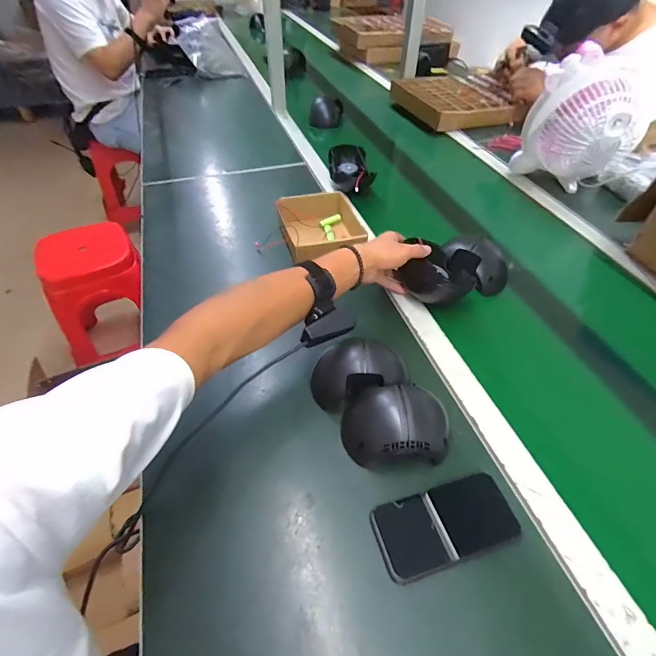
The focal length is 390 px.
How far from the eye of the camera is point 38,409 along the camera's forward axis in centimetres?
25.1

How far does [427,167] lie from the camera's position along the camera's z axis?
1047mm

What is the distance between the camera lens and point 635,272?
0.702 m

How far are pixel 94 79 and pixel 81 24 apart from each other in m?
0.179

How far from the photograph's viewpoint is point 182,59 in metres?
1.470

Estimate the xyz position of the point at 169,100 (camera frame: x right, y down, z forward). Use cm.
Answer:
(-59.3, -85.1, 144.6)

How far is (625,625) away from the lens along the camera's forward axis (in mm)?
354

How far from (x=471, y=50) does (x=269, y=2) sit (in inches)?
49.81

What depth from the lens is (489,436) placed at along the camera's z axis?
484 millimetres

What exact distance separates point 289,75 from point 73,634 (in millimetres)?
1705

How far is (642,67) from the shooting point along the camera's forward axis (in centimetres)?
186.4

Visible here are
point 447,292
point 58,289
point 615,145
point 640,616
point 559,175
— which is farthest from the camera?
point 58,289

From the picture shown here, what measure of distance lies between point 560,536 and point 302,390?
38.5 cm

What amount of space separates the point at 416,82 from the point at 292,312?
112.2 centimetres

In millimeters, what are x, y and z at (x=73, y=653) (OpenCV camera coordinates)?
(-153, 196, 233)

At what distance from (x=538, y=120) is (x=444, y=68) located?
882 millimetres

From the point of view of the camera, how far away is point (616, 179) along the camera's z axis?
89.0 centimetres

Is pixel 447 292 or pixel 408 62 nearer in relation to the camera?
pixel 447 292

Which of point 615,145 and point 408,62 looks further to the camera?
point 408,62

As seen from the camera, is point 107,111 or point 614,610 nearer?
point 614,610

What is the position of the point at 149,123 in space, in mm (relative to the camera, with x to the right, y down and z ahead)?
(-502, -574, 1087)

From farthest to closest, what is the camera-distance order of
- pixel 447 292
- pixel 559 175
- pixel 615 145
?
1. pixel 559 175
2. pixel 615 145
3. pixel 447 292

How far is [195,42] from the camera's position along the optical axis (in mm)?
1338
